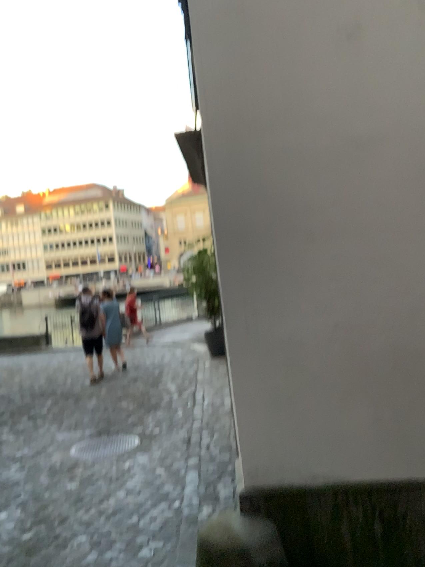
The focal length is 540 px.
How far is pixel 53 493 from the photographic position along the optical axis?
4.25m

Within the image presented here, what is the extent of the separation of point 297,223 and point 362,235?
0.29 metres

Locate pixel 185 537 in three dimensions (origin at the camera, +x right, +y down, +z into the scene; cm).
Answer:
(-17, 160, 344)

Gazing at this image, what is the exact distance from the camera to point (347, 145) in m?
2.33

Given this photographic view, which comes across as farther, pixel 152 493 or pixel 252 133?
pixel 152 493

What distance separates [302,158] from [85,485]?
131 inches

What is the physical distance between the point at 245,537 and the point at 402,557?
0.71 metres

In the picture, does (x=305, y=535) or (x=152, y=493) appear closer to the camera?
(x=305, y=535)

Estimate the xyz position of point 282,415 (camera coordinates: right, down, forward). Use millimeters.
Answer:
(315, 591, 2434)

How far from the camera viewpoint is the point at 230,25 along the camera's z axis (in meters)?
2.36

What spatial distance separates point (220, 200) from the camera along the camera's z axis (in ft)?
7.99

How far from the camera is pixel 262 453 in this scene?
2.44m

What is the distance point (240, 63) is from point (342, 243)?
92cm

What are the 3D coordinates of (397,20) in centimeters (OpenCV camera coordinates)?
(80, -113, 228)

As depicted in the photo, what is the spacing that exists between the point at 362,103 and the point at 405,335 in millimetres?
1025

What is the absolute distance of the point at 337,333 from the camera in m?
2.39

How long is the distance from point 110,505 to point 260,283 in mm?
2493

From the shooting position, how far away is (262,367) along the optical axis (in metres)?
2.43

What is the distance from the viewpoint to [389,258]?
2.34 metres

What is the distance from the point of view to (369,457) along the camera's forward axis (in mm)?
2398
